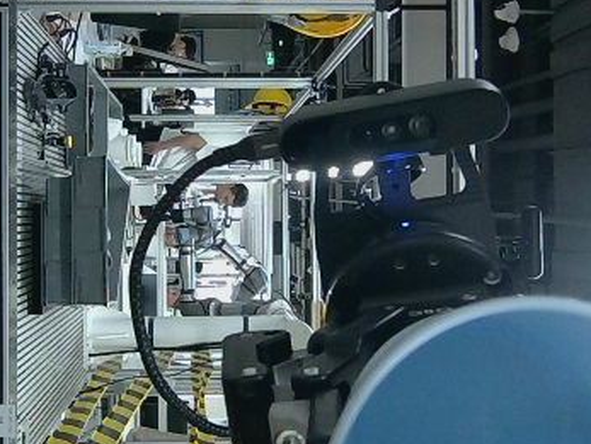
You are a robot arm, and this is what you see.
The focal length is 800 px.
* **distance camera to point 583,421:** 18 cm
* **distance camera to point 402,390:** 17 cm
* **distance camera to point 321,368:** 23 cm
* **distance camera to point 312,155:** 31 cm
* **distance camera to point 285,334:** 25 cm
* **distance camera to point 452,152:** 31 cm
